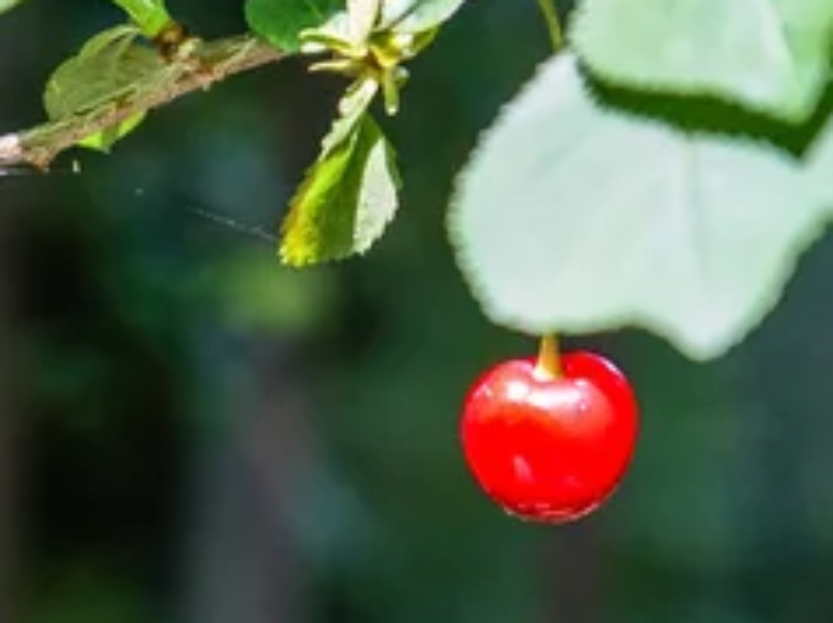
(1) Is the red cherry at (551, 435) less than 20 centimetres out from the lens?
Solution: No.
